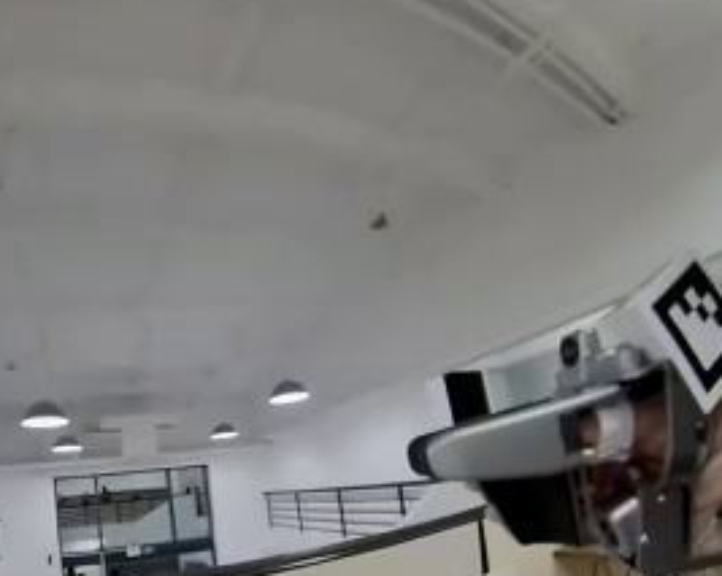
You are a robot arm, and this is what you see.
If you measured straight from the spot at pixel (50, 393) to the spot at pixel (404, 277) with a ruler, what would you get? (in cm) 520.9 centimetres
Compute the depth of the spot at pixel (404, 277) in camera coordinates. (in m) 4.895 metres
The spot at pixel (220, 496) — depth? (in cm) 648.3 centimetres
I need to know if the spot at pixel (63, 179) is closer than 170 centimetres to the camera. no
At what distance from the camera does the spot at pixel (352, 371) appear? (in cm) 546.6 centimetres
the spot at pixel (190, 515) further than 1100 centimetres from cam no
